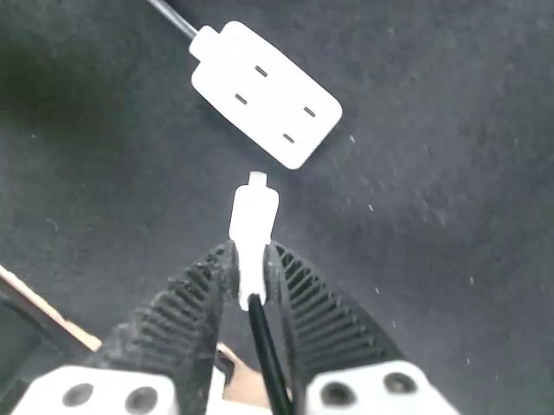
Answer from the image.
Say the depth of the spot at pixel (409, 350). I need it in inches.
7.8
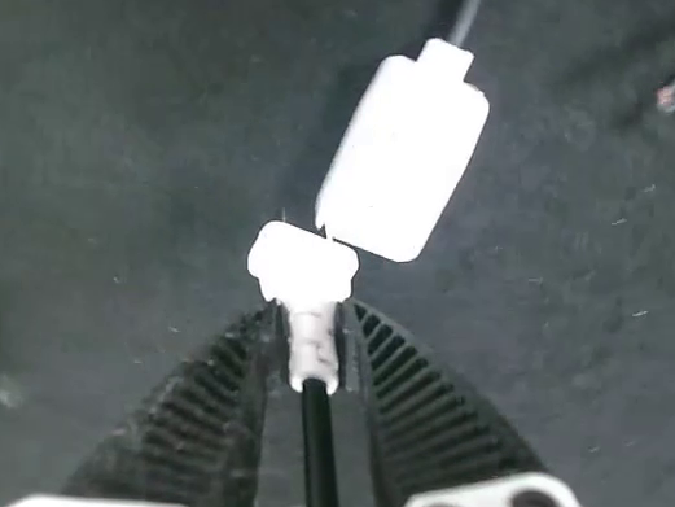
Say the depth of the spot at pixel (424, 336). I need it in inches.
8.0
